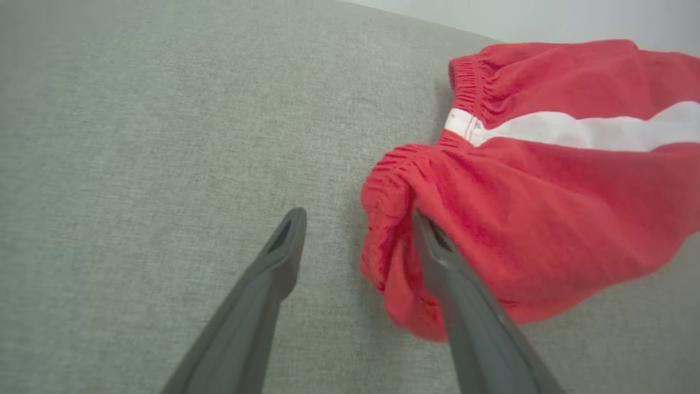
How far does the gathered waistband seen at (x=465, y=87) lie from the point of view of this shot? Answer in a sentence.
I'd estimate 18.6 cm.
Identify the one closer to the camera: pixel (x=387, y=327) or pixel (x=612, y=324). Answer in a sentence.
The closer one is pixel (x=387, y=327).
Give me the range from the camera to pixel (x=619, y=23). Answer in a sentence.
It's roughly 49.4 cm from the lens.
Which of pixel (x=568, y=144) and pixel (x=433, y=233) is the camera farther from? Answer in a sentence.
It's pixel (x=568, y=144).
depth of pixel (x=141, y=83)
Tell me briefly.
Looks like 16.2 cm.
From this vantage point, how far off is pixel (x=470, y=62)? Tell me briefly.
19.6 cm or so.
